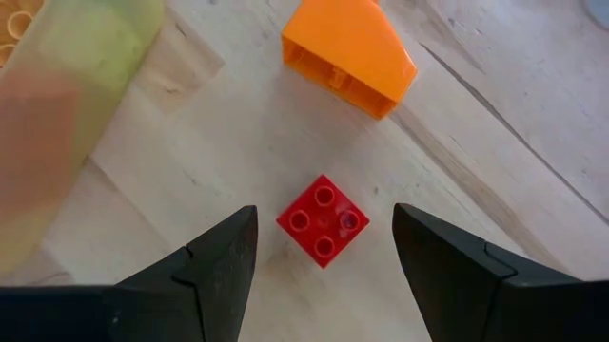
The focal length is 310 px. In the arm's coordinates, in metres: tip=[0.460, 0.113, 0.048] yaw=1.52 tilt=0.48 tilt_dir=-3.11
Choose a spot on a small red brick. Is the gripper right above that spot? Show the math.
Small red brick: pixel (324, 220)
Going straight down, the gripper lands at: (329, 218)
Gap right in the image ≈ -0.002 m
Gap up in the image ≈ -0.001 m
Image right, in the arm's axes = (cos(yaw), sin(yaw)) = (cos(1.52), sin(1.52)) = (0.051, 0.999)
Image up, in the arm's axes = (-sin(yaw), cos(yaw)) = (-0.999, 0.051)
Move = gap right * image right + gap up * image up = -0.002 * (0.051, 0.999) + (-0.001) * (-0.999, 0.051) = (0.001, -0.002) m
Goal = tip + move = (0.460, 0.113) + (0.001, -0.002) = (0.461, 0.111) m
Length of the move = sqrt(0.001^2 + (-0.002)^2) = 0.002 m
Lined up (within 0.02 m)? 0.002 < 0.02, so yes
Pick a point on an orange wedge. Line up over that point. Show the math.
Orange wedge: pixel (351, 52)
Going straight down, the gripper lands at: (329, 218)
Gap right in the image ≈ 0.010 m
Gap up in the image ≈ 0.075 m
Image right, in the arm's axes = (cos(yaw), sin(yaw)) = (cos(1.52), sin(1.52)) = (0.051, 0.999)
Image up, in the arm's axes = (-sin(yaw), cos(yaw)) = (-0.999, 0.051)
Move = gap right * image right + gap up * image up = 0.010 * (0.051, 0.999) + 0.075 * (-0.999, 0.051) = (-0.074, 0.014) m
Goal = tip + move = (0.460, 0.113) + (-0.074, 0.014) = (0.386, 0.127) m
Length of the move = sqrt((-0.074)^2 + 0.014^2) = 0.075 m
Lined up already (within 0.02 m)? 0.075 >= 0.02, so no
